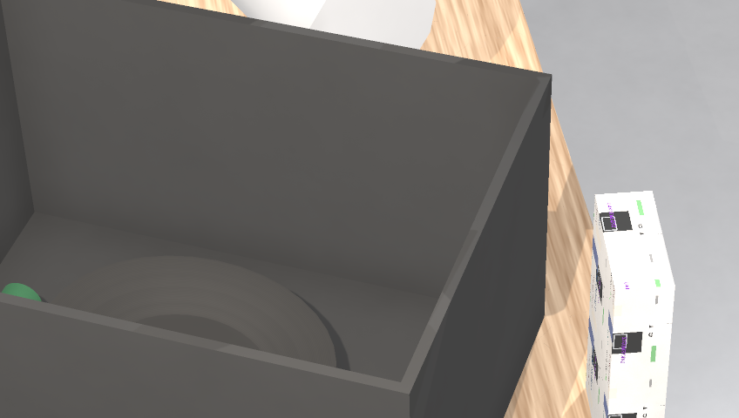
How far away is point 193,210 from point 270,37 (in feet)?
0.615

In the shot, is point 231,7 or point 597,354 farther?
point 231,7

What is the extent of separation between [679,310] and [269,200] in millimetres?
952

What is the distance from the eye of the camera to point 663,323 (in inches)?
59.17

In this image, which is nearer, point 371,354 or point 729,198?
point 371,354

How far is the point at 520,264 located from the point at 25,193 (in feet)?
1.328

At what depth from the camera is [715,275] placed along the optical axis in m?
2.614

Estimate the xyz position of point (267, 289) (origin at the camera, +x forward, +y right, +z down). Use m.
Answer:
(1.693, -0.071, 0.056)

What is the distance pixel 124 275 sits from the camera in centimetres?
168.4

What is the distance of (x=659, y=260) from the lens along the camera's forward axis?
1498 millimetres

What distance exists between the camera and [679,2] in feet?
9.773

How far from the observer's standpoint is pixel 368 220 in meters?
1.701

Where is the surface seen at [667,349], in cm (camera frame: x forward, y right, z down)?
(151.9, 18.7, 8.8)

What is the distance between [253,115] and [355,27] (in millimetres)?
93

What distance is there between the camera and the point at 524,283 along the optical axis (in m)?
1.620

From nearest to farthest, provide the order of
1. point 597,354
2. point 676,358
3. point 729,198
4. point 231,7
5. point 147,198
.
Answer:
point 597,354, point 147,198, point 231,7, point 676,358, point 729,198

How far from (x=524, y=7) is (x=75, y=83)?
1342mm

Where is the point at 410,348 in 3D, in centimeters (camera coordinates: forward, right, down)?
(169.2, 2.8, 9.8)

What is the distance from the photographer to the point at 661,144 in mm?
2778

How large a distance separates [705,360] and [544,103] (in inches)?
39.78

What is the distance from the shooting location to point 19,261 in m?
1.769

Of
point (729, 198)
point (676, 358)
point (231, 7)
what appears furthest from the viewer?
point (729, 198)
